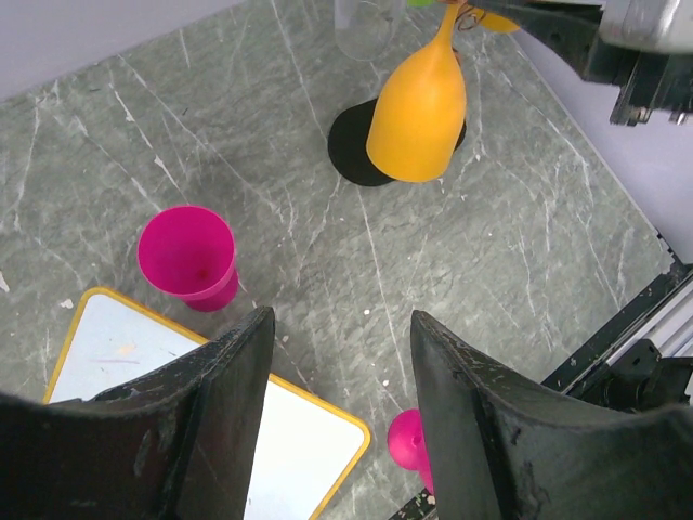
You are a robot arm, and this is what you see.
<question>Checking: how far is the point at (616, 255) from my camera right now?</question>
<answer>Roughly 0.668 metres from the viewpoint.</answer>
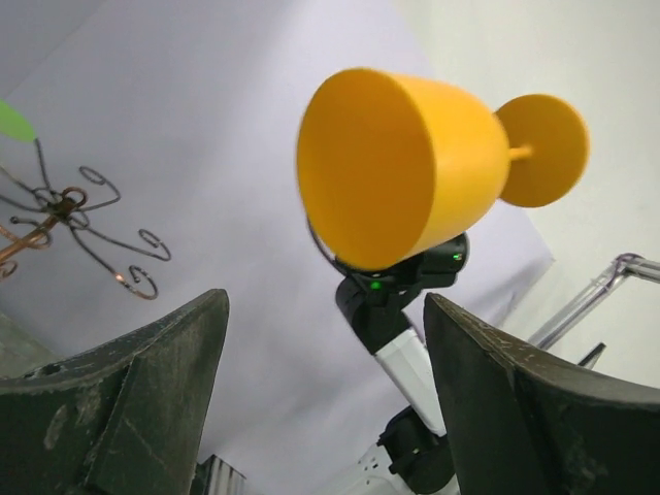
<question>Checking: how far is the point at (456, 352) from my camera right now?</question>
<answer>Roughly 0.111 metres from the viewpoint.</answer>
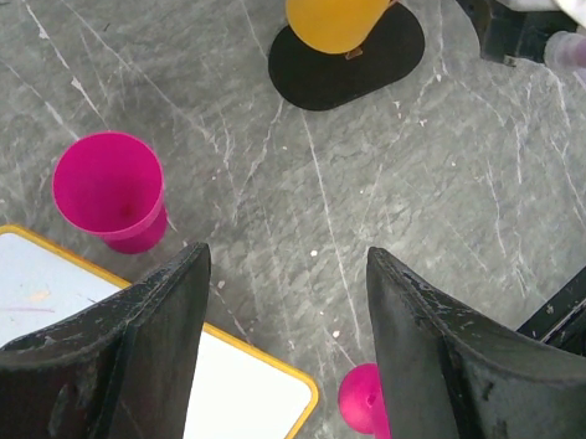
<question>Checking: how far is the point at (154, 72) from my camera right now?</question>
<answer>Roughly 0.569 metres from the viewpoint.</answer>
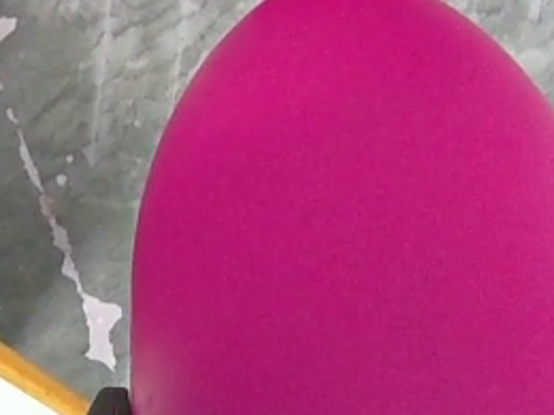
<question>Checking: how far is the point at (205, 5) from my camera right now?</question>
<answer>Roughly 0.311 metres from the viewpoint.</answer>
